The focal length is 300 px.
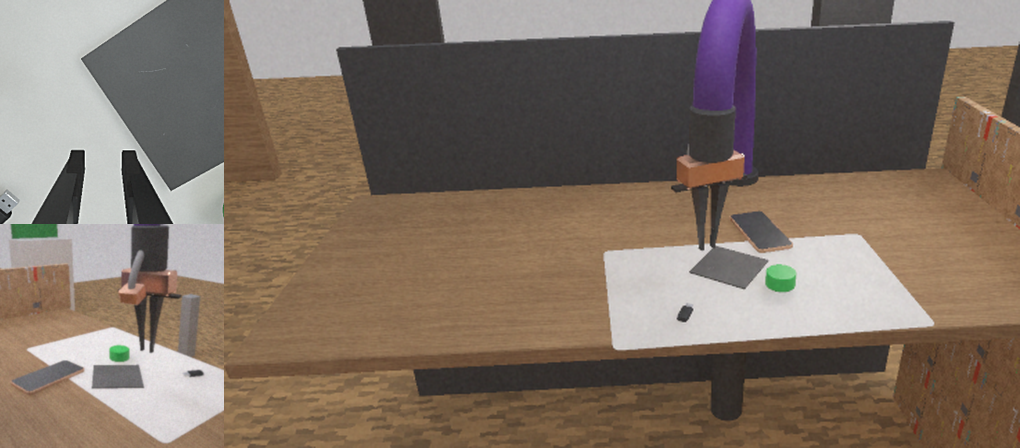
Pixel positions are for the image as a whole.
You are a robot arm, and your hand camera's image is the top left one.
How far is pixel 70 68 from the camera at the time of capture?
18.5cm

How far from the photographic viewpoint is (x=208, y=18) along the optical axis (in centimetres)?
17.4

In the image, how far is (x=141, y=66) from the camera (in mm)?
181

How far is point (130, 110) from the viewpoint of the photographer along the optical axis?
0.621 feet

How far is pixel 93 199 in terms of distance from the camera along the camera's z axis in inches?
8.35

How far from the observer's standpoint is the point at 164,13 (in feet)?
0.567

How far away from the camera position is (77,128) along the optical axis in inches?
7.73

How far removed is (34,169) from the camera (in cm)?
20.5
